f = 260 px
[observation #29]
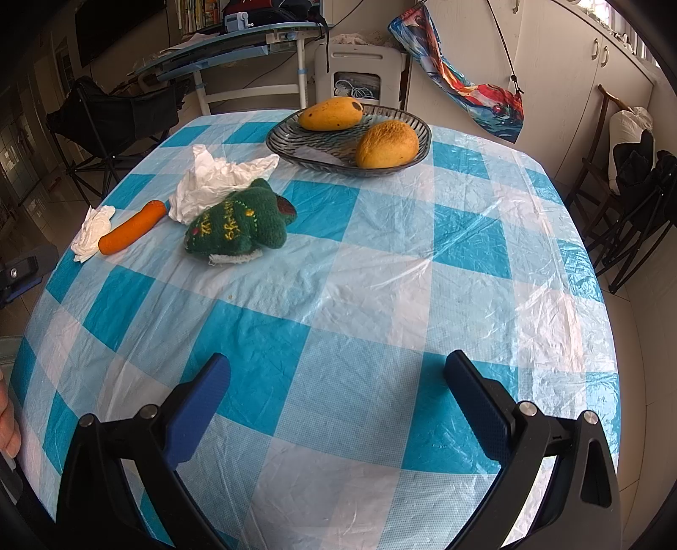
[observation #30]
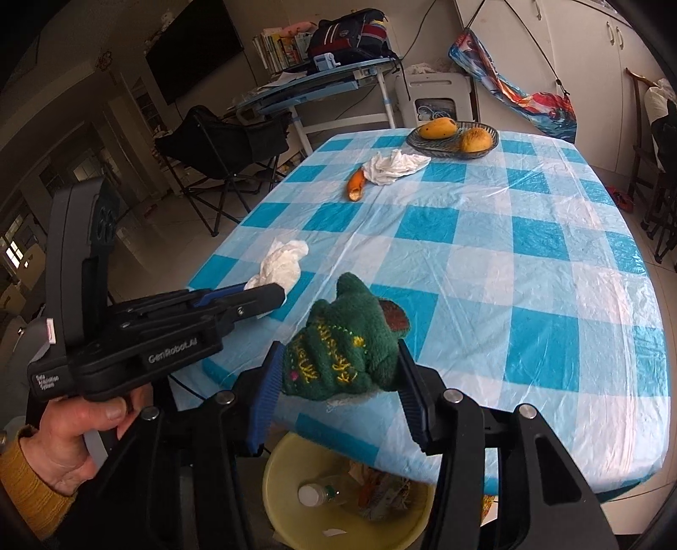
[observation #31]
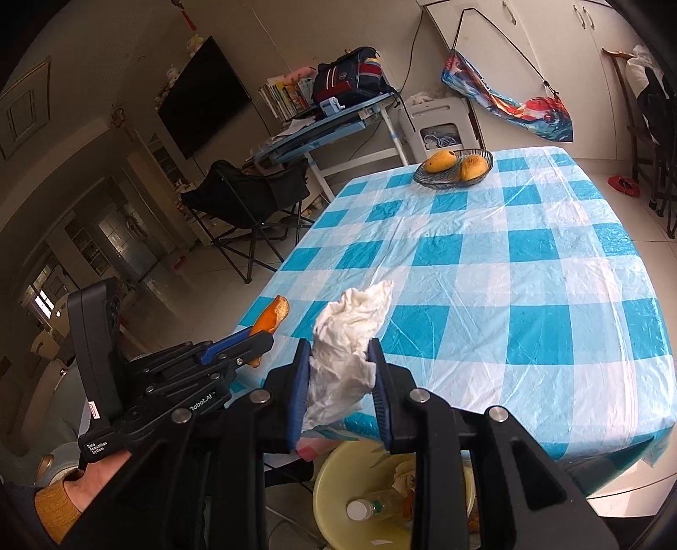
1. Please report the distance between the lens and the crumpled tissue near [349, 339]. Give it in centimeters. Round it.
12
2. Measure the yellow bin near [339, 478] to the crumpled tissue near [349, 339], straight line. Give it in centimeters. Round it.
34
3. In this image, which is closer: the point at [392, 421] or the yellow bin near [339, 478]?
point at [392, 421]
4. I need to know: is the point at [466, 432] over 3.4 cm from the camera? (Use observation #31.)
yep
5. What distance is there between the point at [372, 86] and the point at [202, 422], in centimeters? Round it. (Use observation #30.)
160
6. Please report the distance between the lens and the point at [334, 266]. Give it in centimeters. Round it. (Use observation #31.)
35
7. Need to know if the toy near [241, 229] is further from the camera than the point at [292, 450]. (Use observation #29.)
yep
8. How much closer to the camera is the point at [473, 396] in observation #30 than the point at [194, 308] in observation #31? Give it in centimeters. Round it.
164
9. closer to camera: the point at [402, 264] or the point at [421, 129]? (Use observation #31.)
point at [402, 264]
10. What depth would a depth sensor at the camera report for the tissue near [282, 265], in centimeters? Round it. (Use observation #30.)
18
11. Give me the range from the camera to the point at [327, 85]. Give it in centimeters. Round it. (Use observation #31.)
92
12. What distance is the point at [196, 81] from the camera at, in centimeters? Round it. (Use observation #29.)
87
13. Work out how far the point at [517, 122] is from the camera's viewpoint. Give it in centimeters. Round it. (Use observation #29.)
69
